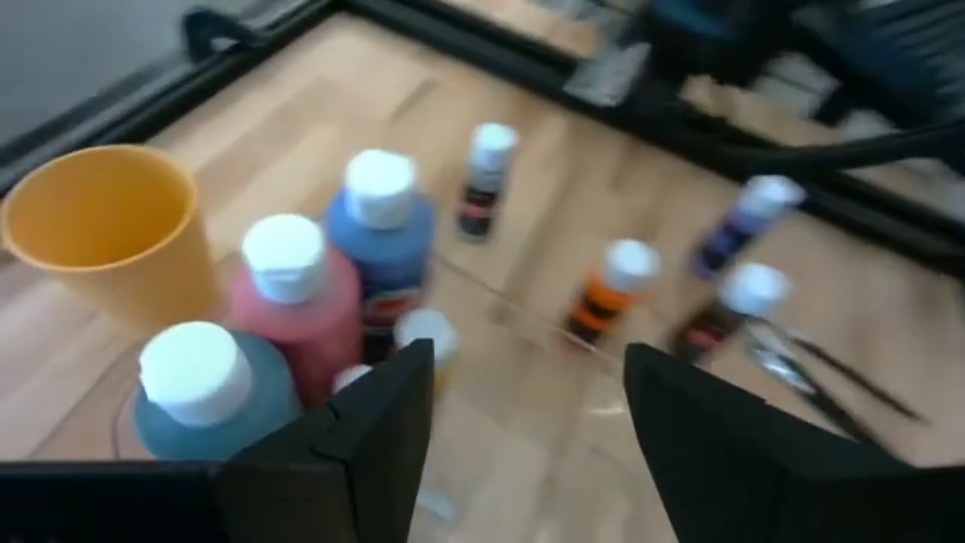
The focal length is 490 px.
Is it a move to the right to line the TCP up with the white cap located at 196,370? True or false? false
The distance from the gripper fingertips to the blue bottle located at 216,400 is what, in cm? 10.0 centimeters
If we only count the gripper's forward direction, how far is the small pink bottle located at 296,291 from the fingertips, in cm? 6.7 centimeters
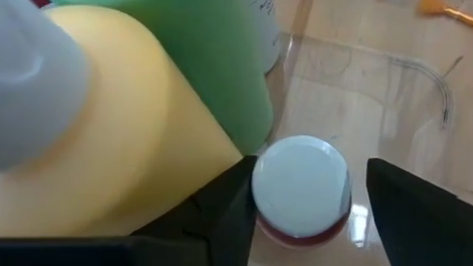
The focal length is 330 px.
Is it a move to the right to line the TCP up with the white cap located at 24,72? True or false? false
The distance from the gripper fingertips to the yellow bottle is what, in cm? 7.3 centimeters
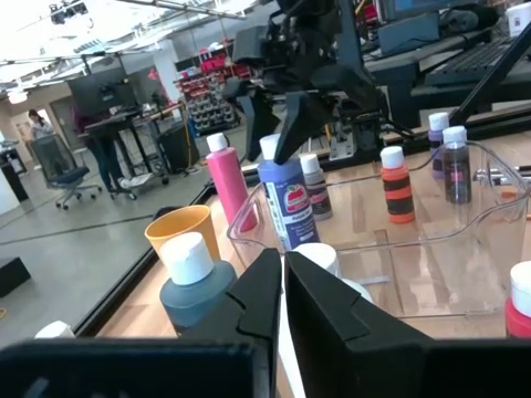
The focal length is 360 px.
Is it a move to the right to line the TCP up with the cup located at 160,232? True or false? false
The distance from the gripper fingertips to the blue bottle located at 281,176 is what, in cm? 26.3 centimeters
